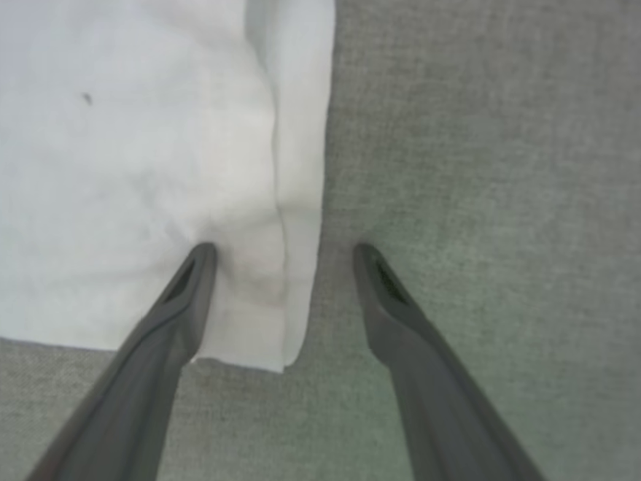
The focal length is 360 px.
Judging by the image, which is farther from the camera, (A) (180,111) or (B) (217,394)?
(B) (217,394)

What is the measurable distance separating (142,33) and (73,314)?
0.250ft

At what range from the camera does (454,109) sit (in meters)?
0.09

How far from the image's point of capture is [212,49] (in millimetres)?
77

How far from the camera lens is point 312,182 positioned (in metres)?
0.09

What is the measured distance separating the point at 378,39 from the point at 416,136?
0.078 ft

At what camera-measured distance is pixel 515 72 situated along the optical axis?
88mm

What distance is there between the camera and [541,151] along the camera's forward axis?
9.3 centimetres

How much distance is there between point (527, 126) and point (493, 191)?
0.67 inches

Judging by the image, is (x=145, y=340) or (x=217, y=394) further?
(x=217, y=394)

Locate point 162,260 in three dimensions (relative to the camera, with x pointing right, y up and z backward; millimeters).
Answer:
(-42, -5, -90)

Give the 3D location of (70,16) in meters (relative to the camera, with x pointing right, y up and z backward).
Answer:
(-0.056, 0.050, -0.072)

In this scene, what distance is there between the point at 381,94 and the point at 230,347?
0.08m

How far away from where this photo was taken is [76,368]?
9.8 centimetres

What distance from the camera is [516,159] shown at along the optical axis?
0.09 metres

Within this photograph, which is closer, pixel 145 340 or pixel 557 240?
pixel 145 340

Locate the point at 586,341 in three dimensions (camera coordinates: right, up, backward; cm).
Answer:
(7.5, -2.8, -10.8)

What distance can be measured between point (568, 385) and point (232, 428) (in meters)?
0.10

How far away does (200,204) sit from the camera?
0.09 meters

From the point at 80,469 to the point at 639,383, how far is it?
0.15 meters

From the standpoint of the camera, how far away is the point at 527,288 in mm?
102
